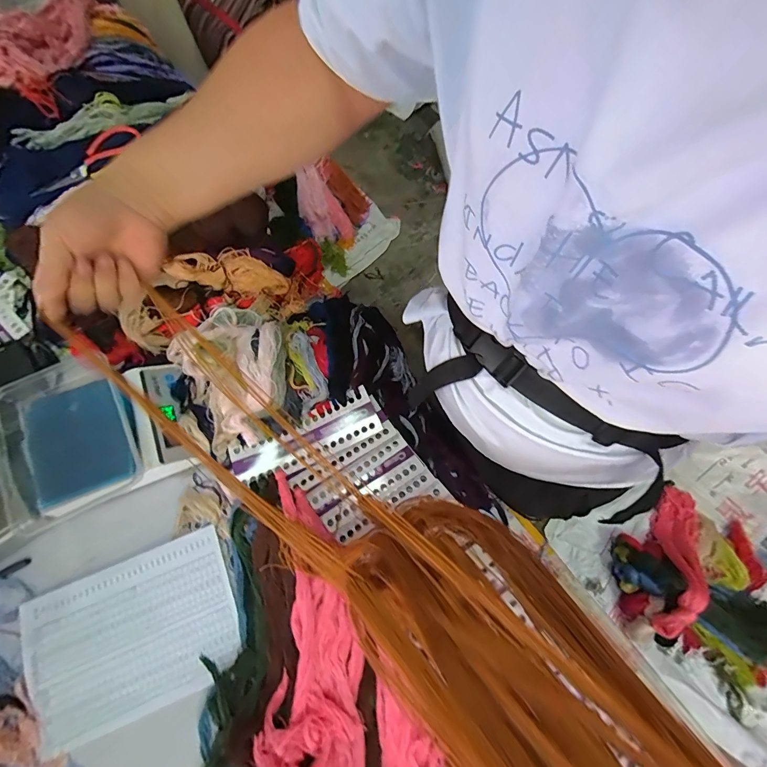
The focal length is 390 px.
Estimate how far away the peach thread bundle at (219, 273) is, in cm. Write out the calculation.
Edges: (169, 261), (290, 287)
Physical span ≈ 23.0 cm
Span in the image = √((290 - 169)² + (287 - 261)²) = 124 px
Depth = focal length × physical span / span in the image = 390 × 23.0 / 124 = 72.3 cm
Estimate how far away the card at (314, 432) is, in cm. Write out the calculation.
Edges: (231, 470), (374, 406)
Physical span ≈ 25.4 cm
Span in the image = √((374 - 231)² + (470 - 406)²) = 157 px
Depth = focal length × physical span / span in the image = 390 × 25.4 / 157 = 63.1 cm
